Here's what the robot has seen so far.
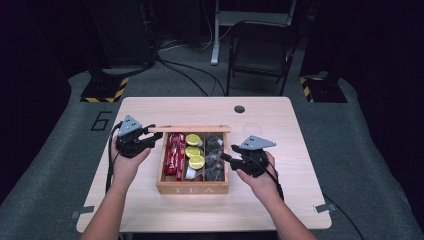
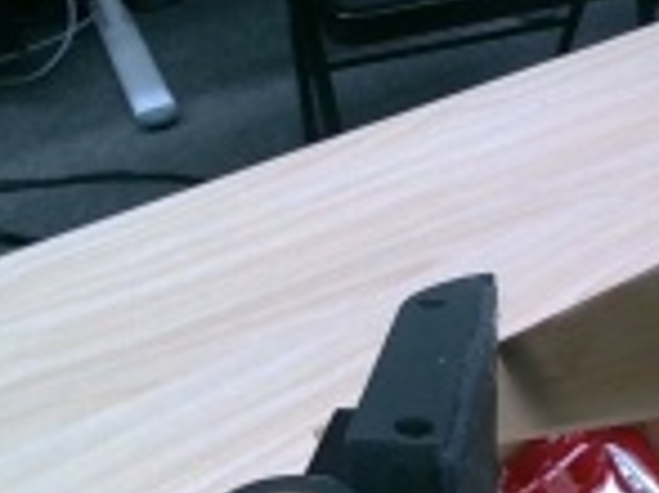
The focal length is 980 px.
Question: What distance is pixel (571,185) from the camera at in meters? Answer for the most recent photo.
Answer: Maybe 0.44 m.

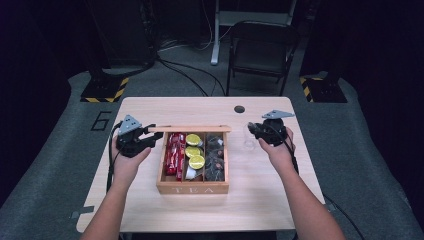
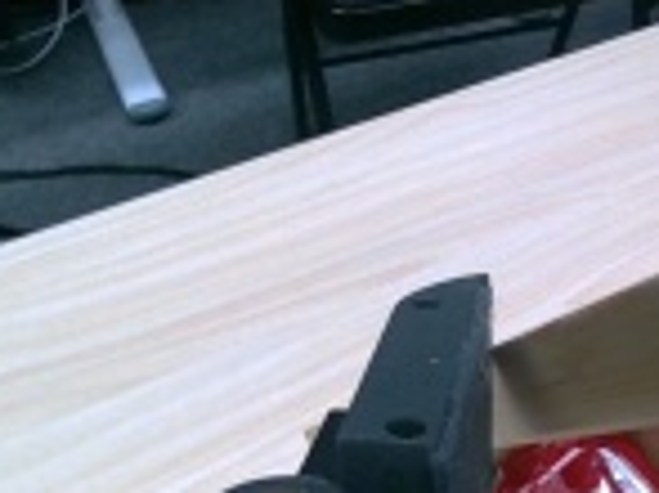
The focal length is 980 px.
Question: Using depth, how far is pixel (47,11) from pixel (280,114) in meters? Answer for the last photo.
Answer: approx 0.59 m

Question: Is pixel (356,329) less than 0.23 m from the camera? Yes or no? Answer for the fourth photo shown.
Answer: No.

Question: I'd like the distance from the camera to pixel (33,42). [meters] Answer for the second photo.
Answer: Its depth is about 2.05 m.

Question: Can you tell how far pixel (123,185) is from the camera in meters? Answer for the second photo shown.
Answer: Maybe 1.66 m.

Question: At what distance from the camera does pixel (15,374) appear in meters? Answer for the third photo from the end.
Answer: About 0.41 m.

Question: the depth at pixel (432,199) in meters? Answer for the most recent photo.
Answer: 0.45 m from the camera.

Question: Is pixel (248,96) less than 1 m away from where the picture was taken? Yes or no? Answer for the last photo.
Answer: No.

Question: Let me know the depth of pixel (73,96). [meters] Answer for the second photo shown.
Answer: The camera is 1.91 m from pixel (73,96).

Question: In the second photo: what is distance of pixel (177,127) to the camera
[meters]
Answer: It's 1.78 m away.

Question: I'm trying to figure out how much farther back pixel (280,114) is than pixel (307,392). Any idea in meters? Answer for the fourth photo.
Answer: 1.38 m more distance.

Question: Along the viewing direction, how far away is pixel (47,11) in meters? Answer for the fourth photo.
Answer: It's roughly 2.07 m from the lens.

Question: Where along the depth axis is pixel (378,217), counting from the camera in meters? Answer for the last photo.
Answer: Around 0.45 m.

